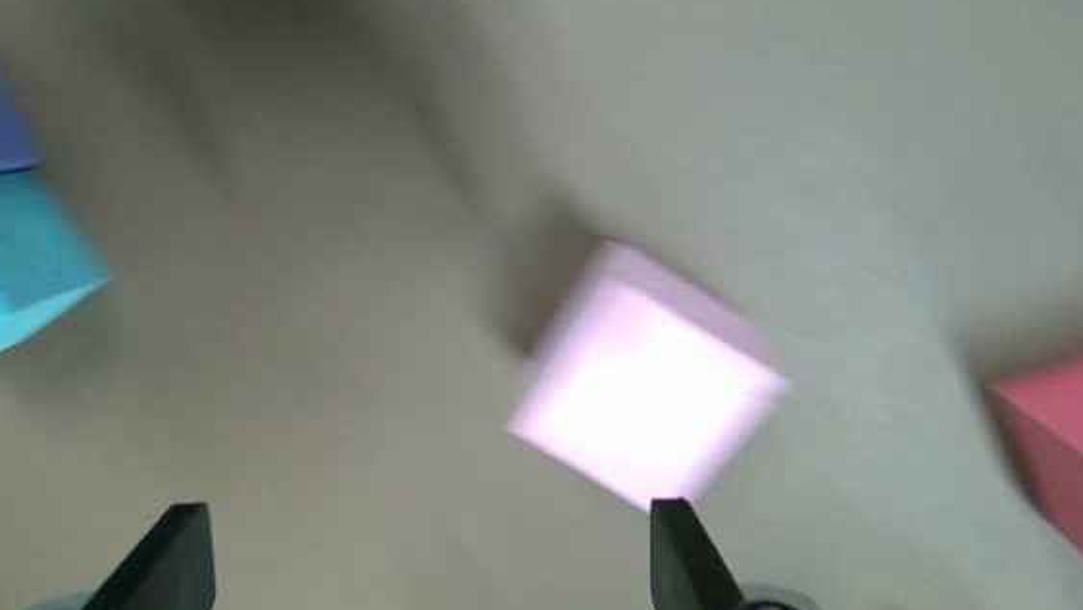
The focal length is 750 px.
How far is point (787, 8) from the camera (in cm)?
26.3
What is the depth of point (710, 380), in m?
0.228
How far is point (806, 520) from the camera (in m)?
0.300
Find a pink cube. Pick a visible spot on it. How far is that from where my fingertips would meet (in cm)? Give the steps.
Where the fingertips would meet: at (432, 509), depth ≈ 16.4 cm
Pink cube: at (647, 380), depth ≈ 23.1 cm
Ahead = object depth - fingertip depth = 23.1 - 16.4 = 6.7 cm
Right of the fingertips ≈ 6.2 cm
Down from the fingertips ≈ -1.6 cm
Straight-line distance = √(ahead² + right² + down²) = √(6.7² + 6.2² + (-1.6)²) = 9.3 cm
